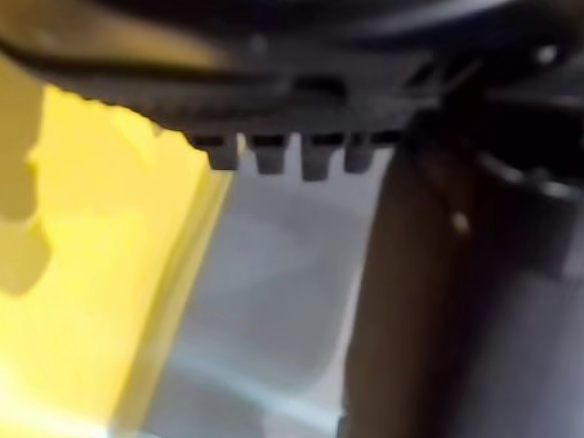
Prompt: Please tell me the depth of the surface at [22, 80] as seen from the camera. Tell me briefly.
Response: 101 millimeters from the camera.

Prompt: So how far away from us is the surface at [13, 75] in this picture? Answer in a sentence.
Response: Its depth is about 97 millimeters.

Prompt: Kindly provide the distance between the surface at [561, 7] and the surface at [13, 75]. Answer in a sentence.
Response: They're about 115 millimeters apart.

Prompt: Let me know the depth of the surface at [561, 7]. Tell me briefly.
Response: Around 43 millimeters.

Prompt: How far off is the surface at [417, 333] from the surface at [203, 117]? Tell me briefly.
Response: About 51 millimeters.

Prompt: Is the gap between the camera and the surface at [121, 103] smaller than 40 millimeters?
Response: No.

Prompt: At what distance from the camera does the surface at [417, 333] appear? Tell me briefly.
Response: Depth: 56 millimeters.

